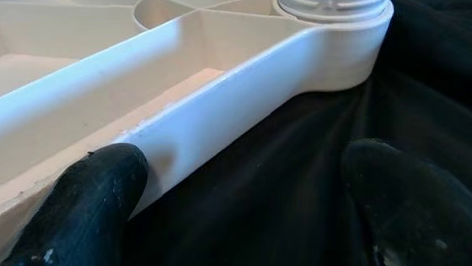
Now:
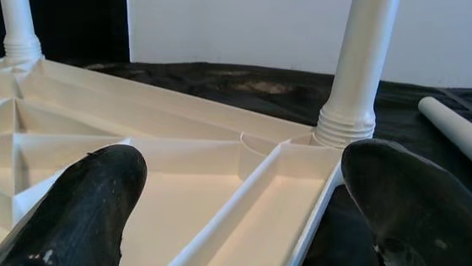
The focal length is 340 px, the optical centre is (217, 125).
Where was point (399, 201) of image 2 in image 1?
on the gripper
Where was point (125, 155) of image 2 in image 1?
on the gripper
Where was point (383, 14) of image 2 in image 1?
out of view
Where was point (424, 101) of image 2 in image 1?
out of view
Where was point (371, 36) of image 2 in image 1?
out of view
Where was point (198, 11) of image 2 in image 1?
out of view
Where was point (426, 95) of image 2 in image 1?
out of view
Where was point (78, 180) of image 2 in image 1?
on the gripper
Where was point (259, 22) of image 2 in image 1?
out of view
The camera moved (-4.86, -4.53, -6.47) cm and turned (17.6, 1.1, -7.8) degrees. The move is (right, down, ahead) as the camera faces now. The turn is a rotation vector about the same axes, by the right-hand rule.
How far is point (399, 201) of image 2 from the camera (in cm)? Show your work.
Same point in image 1: it moves with the camera, so can't triangulate
Estimated depth ≈ 7.4 cm
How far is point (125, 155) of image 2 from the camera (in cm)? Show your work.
Same point in image 1: it moves with the camera, so can't triangulate
Estimated depth ≈ 9.0 cm
